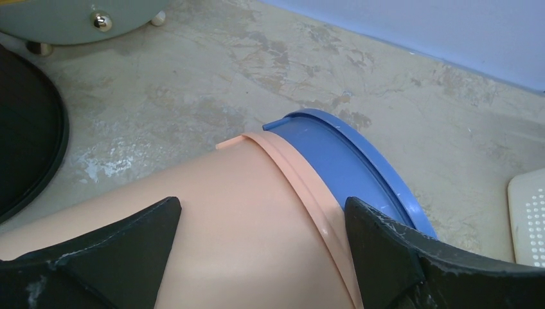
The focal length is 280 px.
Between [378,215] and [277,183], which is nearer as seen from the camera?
[378,215]

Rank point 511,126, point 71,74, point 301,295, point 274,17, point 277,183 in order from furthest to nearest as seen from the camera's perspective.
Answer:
1. point 511,126
2. point 274,17
3. point 71,74
4. point 277,183
5. point 301,295

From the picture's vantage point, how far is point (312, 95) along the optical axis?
1.418 ft

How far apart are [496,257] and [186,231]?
1.659ft

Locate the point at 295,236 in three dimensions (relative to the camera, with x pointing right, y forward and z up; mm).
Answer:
(11, 152, -43)

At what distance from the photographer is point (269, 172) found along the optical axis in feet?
0.579

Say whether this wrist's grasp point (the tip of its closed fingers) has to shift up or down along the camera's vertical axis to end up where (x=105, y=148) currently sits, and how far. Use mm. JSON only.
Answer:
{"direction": "up", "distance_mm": 35}

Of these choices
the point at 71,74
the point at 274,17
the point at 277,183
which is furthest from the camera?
the point at 274,17

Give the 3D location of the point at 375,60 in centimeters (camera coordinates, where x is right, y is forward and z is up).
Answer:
(17.5, 48.8, 17.1)

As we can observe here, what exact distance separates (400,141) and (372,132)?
5.3cm

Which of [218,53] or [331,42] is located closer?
[218,53]

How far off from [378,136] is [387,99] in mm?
76

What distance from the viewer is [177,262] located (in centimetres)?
14.1

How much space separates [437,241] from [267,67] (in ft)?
1.250

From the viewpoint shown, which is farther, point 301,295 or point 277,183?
point 277,183

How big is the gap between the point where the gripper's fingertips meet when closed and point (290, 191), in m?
0.025

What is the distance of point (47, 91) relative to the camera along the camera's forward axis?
31.2 centimetres

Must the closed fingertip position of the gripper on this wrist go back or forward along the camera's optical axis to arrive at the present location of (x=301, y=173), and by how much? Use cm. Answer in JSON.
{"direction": "forward", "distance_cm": 2.1}

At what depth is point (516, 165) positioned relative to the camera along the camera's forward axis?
0.507 meters

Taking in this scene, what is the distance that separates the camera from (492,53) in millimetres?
575

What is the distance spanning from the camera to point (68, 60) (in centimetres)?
35.0

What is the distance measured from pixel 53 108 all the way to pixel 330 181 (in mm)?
333

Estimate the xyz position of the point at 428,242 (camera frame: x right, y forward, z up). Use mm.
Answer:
(48, 87, -27)

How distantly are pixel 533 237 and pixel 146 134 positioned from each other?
61.1cm

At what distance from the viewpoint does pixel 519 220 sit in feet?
1.511

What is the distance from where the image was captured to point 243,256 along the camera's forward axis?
0.146 meters

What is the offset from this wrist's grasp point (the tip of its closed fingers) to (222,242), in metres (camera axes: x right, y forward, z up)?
(-0.022, 0.001, -0.022)
